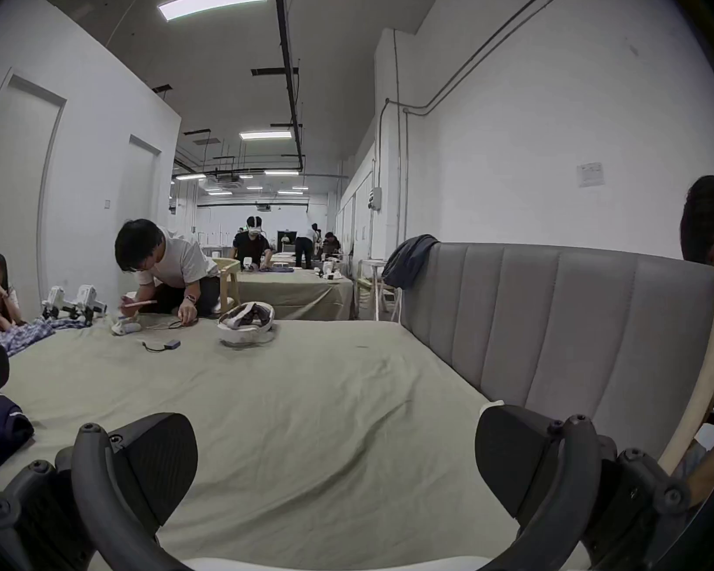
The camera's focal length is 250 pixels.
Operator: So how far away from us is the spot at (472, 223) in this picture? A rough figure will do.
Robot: 261 centimeters
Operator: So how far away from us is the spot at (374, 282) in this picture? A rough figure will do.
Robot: 258 centimeters
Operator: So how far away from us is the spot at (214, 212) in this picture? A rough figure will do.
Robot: 657 centimeters
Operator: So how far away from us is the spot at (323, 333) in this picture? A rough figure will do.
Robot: 96 centimeters
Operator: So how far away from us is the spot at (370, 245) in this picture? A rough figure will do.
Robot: 474 centimeters
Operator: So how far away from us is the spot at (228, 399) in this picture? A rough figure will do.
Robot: 46 centimeters
